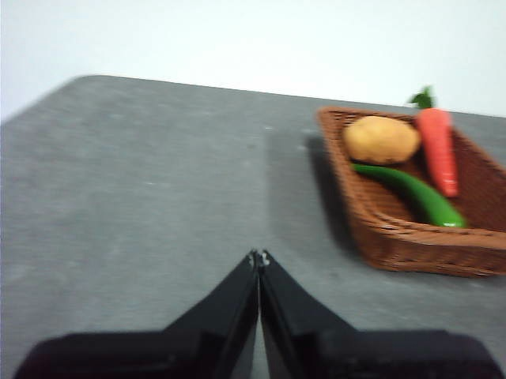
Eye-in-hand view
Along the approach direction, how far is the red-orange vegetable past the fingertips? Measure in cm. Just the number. 32.3
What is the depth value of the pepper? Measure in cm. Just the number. 37.6
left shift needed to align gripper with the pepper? No.
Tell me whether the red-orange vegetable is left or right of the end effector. right
